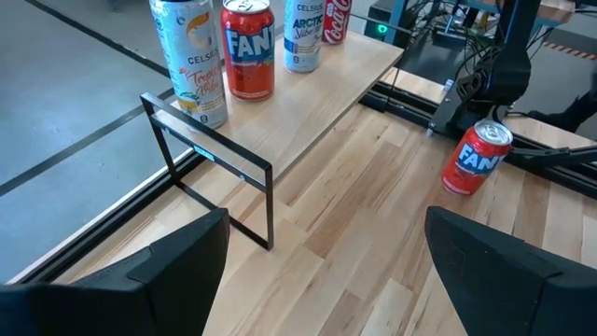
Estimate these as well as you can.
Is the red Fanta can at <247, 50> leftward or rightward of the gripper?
left
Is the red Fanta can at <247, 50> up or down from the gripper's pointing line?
up
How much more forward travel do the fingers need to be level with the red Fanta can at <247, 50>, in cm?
29.3
